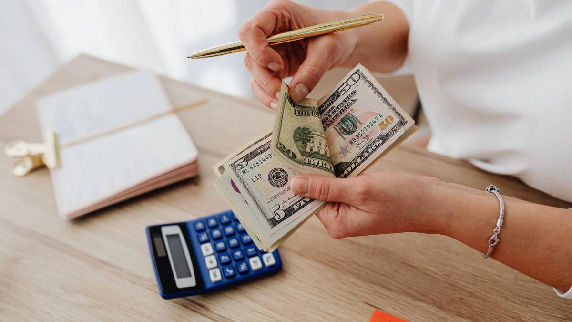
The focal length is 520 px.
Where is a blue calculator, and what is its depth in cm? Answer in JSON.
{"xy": [205, 255], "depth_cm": 42.1}
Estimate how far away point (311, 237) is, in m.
0.441
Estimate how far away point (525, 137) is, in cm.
43.7
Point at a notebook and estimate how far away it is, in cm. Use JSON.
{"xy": [115, 142], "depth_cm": 50.6}
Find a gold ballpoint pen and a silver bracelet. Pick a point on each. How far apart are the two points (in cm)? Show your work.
Gold ballpoint pen: at (292, 34), depth ≈ 42.2 cm
Silver bracelet: at (498, 221), depth ≈ 37.9 cm
Gap across the image ≈ 20.8 cm
Depth gap = 42.2 − 37.9 = 4.3 cm
Distance = √(gap across the image² + depth gap²) = √(20.8² + 4.3²) = 21.2 cm
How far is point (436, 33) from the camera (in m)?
0.494
